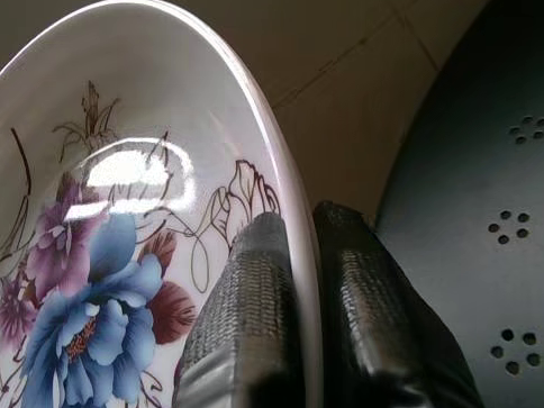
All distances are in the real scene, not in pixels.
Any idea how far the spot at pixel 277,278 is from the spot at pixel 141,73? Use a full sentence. Between the spot at pixel 277,278 and the spot at pixel 141,73, the distance is 10.3 cm.
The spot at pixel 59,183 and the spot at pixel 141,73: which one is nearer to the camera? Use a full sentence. The spot at pixel 59,183 and the spot at pixel 141,73 differ in depth, and the closer of them is the spot at pixel 141,73.
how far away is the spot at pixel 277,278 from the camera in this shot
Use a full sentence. The spot at pixel 277,278 is at a depth of 6.6 cm.
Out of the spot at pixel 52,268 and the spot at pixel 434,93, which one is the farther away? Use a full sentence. Ranking the spot at pixel 52,268 and the spot at pixel 434,93 by depth, the farther comes out as the spot at pixel 434,93.
